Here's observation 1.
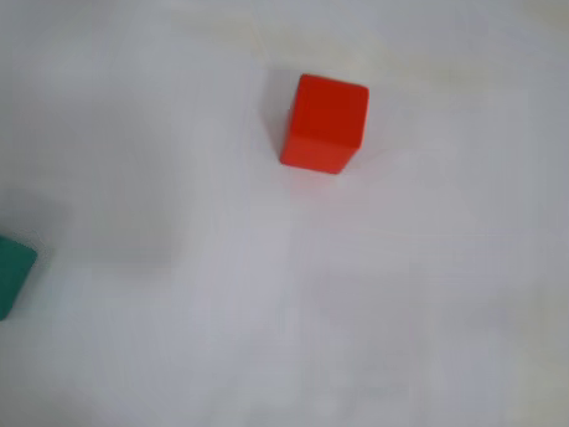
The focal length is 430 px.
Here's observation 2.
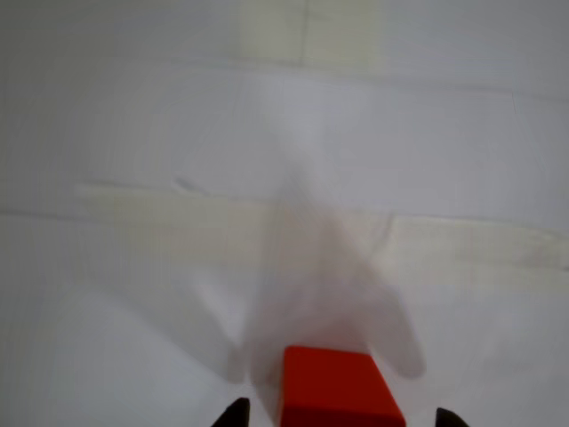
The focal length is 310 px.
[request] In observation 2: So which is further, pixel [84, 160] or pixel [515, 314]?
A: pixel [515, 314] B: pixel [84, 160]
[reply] B
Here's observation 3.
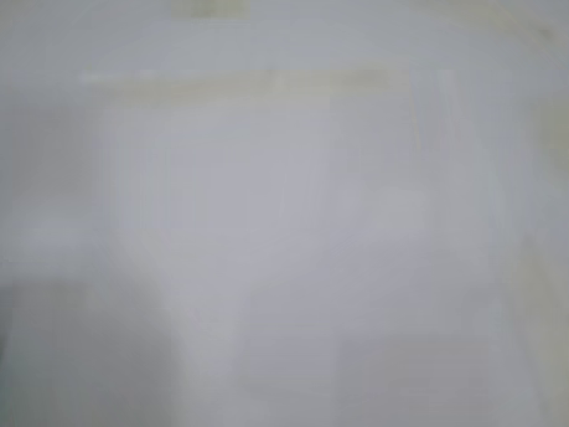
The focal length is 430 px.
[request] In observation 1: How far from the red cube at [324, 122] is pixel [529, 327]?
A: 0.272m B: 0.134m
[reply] B
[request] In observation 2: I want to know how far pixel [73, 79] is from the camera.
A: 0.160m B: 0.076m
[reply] A
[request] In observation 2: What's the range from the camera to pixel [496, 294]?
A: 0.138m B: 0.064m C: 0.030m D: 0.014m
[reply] A
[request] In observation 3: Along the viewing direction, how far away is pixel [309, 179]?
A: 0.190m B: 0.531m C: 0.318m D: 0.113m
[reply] A
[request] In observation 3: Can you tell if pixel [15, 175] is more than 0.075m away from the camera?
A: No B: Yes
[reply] B
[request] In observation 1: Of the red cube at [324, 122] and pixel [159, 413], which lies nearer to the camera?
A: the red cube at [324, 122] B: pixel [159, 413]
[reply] B
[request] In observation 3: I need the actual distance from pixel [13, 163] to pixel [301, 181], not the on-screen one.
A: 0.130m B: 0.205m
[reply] A
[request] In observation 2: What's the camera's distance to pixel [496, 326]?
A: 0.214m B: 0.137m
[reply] B
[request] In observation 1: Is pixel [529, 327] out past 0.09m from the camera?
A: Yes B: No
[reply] A
